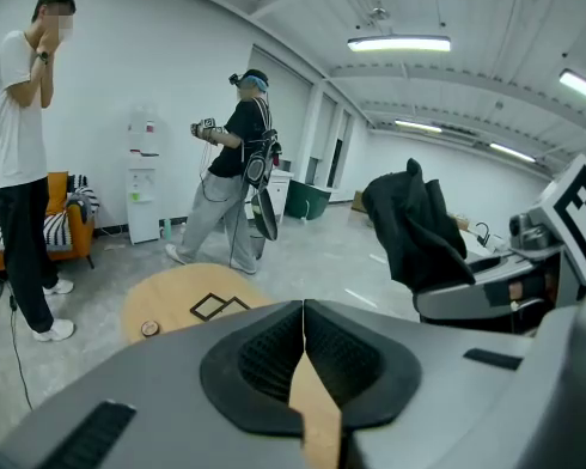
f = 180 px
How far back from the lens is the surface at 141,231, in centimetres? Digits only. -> 143.5
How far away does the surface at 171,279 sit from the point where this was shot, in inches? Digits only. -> 26.4
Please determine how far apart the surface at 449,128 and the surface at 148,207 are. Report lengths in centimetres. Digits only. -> 586.0
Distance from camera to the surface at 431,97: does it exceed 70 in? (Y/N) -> Y
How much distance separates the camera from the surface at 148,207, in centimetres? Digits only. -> 140.9
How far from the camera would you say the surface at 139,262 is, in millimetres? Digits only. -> 1252
